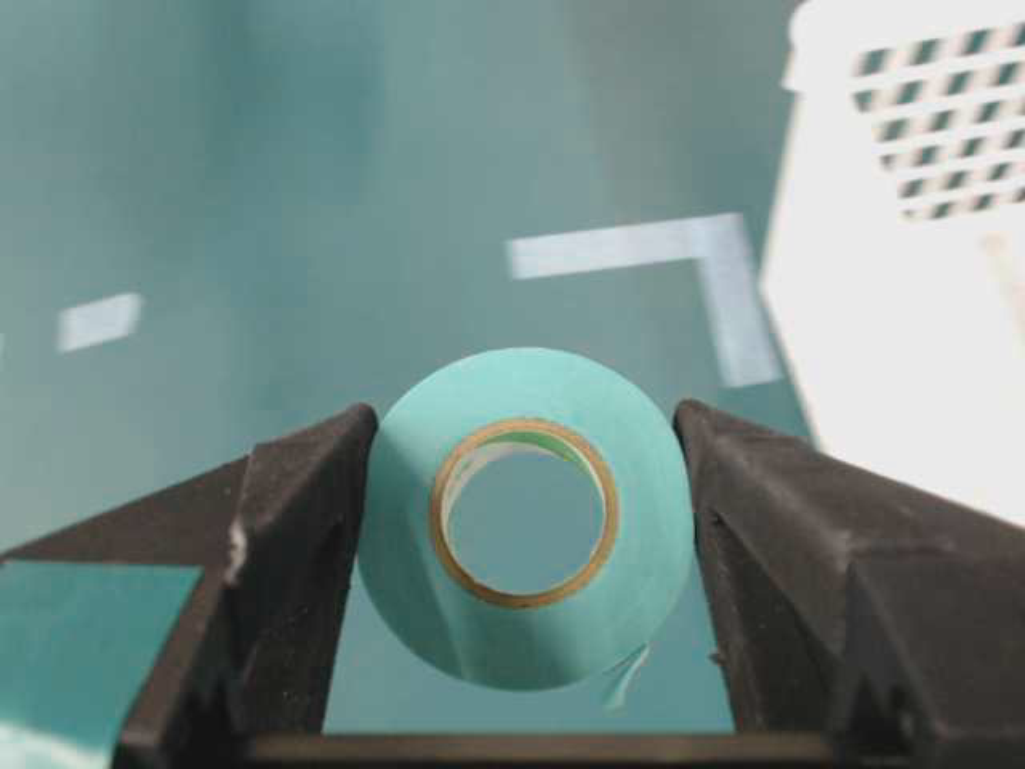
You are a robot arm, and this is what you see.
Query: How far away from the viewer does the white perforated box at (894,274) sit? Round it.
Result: Approx. 25 cm.
